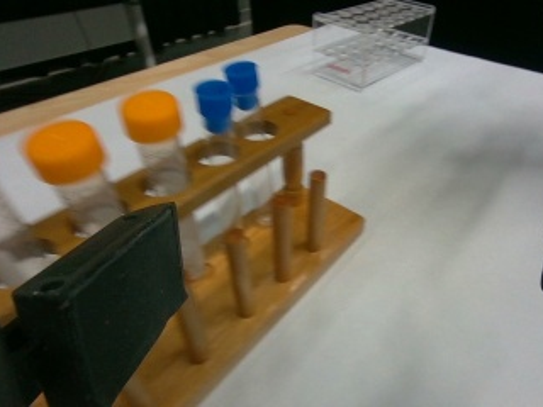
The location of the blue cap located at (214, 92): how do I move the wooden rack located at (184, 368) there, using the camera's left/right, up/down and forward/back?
right: 1.9 cm, up: 12.4 cm and back: 1.6 cm
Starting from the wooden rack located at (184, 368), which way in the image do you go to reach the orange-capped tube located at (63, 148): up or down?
up
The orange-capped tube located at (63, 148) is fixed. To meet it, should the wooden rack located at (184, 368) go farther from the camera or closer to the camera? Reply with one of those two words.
closer
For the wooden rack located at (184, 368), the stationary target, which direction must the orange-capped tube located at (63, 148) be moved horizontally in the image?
right
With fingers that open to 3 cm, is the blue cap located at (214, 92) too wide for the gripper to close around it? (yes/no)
no
